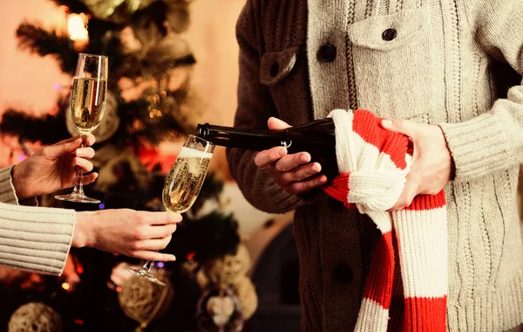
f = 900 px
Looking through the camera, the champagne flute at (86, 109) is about 134 cm away.
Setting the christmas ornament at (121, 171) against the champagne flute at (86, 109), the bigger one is the champagne flute.
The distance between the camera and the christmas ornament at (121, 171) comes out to 181 cm.
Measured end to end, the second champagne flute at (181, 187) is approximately 20 cm.
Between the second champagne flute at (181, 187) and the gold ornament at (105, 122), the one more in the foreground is the second champagne flute.
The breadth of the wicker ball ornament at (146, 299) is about 9 cm.
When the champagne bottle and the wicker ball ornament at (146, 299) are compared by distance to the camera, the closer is the champagne bottle.
